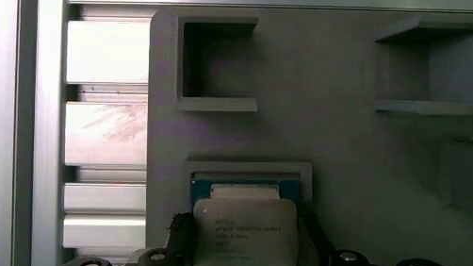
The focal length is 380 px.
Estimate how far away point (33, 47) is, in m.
0.184
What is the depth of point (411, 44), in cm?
17.9
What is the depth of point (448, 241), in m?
0.179
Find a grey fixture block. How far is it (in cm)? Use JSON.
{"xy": [440, 66], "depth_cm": 17.0}
